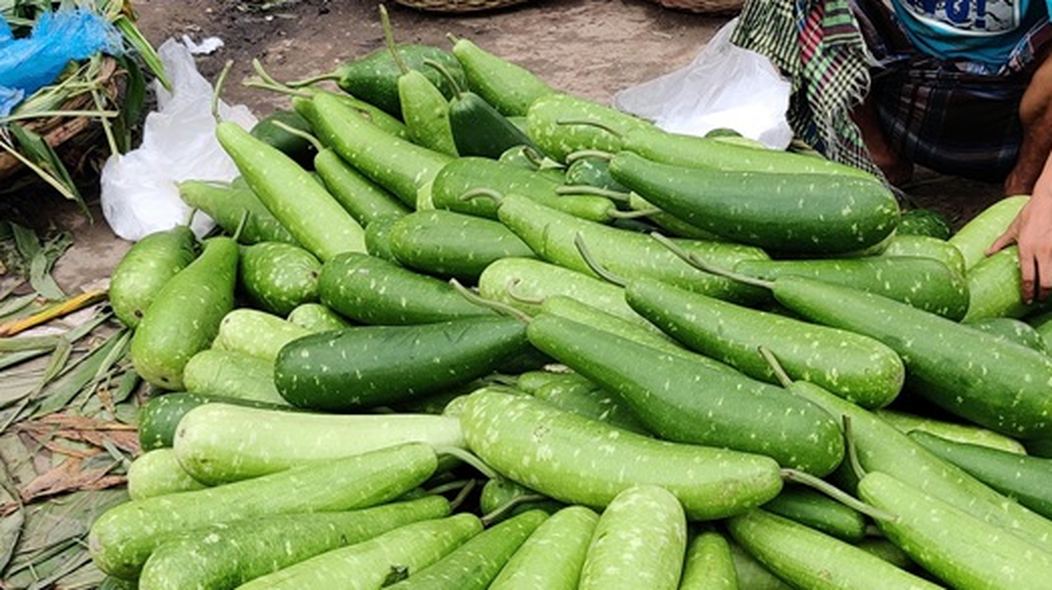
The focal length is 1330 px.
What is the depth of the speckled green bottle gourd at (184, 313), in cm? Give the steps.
Endpoints: (234, 241), (142, 379)
Actual size: about 39.9 cm
Size in the image = sqrt((234 - 142)^2 + (379 - 241)^2) = 166 px
Depth = focal length * actual size / size in the image = 1330 * 39.9 / 166 = 319.7 cm
